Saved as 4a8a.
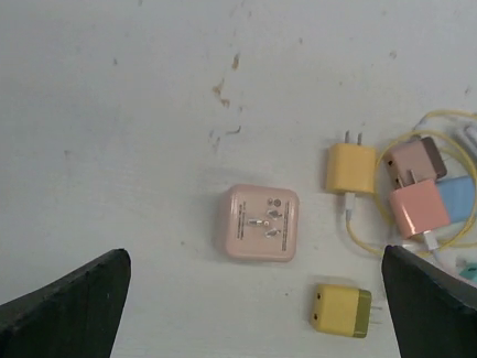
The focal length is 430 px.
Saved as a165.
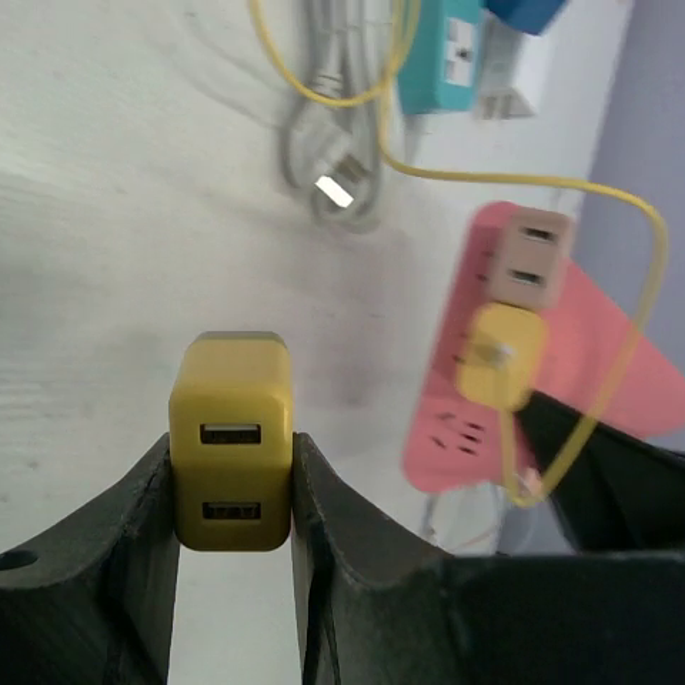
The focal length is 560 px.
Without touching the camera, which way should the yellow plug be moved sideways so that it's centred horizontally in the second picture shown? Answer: right
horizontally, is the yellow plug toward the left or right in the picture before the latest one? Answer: right
